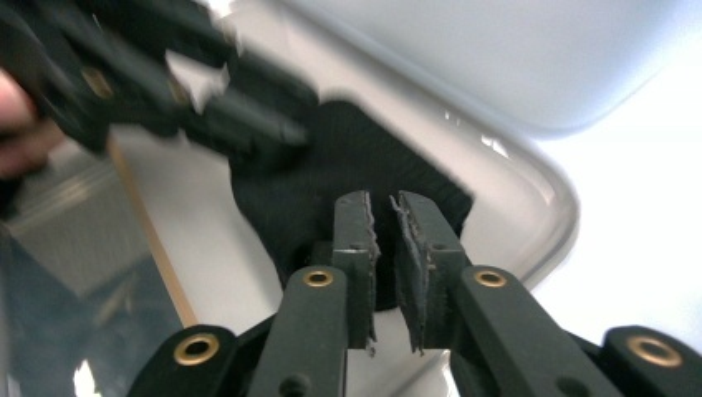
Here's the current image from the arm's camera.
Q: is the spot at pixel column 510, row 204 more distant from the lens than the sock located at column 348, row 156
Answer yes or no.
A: Yes.
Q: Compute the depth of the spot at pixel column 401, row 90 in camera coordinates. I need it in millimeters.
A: 213 mm from the camera.
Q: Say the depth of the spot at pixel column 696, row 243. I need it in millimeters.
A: About 137 mm from the camera.
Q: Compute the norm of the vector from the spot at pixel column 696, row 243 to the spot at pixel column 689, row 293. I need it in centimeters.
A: Roughly 2.2 cm.
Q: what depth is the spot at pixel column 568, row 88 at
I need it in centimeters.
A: 14.9 cm, roughly.
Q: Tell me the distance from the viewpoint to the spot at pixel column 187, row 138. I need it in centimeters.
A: Roughly 12.1 cm from the viewpoint.
